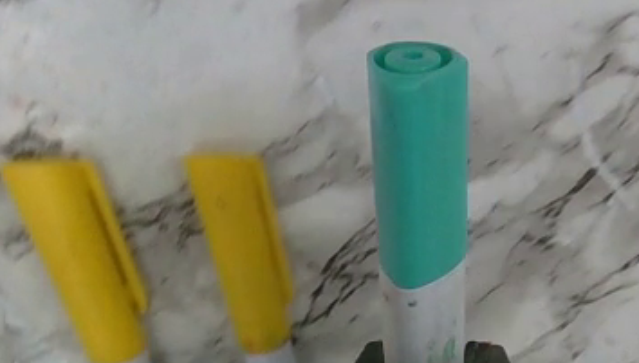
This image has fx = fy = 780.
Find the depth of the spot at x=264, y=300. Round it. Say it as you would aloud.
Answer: Sixteen centimetres
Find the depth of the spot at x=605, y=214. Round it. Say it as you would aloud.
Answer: Eighteen centimetres
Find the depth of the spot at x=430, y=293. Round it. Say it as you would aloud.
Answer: Ten centimetres
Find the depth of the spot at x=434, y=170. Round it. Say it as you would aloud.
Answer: Ten centimetres
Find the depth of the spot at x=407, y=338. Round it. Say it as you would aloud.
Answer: Eleven centimetres
